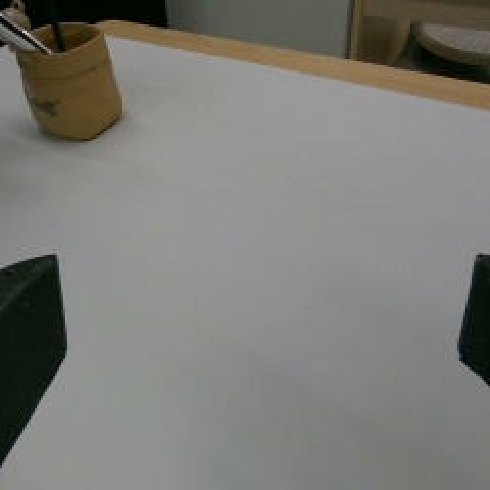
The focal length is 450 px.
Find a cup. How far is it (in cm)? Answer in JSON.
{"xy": [68, 76], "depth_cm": 35.3}
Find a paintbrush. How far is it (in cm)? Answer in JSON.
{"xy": [23, 37], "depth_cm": 34.3}
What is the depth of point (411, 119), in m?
0.368
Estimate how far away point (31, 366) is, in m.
0.076
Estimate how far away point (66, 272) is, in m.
0.276
